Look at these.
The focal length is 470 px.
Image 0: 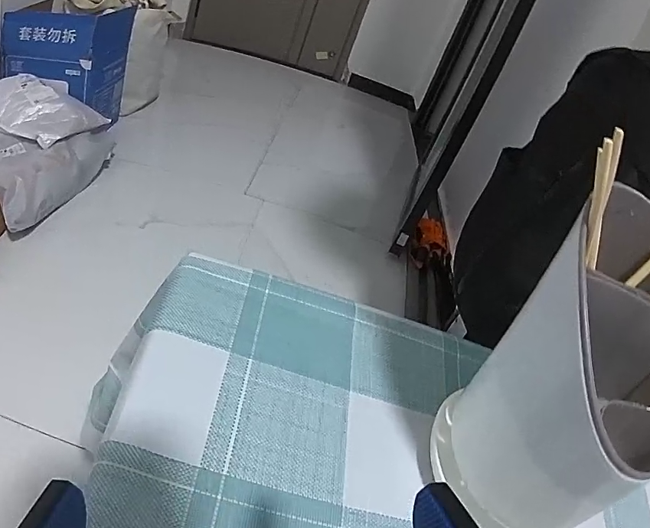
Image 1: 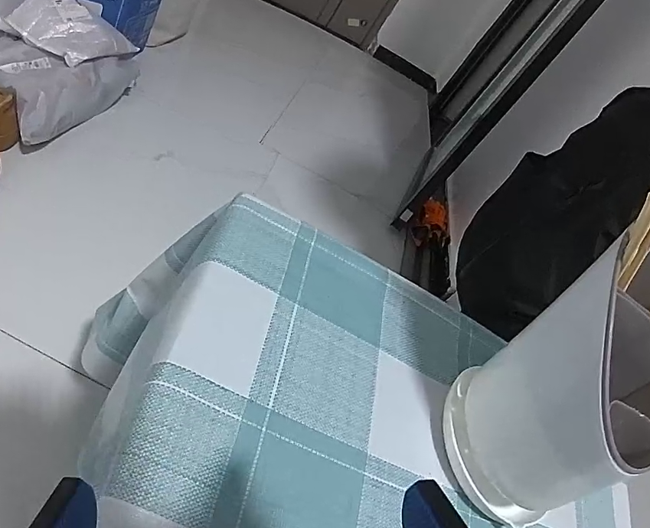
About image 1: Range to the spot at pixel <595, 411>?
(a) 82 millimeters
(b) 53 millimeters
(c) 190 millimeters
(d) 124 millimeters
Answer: (c)
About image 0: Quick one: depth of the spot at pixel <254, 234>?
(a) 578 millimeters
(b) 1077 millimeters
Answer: (b)
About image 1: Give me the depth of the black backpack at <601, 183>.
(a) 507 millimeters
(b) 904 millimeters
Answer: (a)
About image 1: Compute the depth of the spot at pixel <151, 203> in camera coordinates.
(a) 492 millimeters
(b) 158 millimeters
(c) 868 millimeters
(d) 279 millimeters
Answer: (c)
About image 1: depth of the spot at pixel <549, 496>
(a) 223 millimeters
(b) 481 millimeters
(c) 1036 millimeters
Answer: (a)
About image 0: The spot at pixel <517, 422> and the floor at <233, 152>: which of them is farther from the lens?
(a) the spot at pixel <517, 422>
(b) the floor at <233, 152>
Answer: (b)
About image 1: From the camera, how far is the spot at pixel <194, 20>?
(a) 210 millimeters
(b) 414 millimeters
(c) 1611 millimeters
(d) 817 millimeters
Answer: (c)
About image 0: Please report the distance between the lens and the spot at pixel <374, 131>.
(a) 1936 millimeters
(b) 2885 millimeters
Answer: (a)
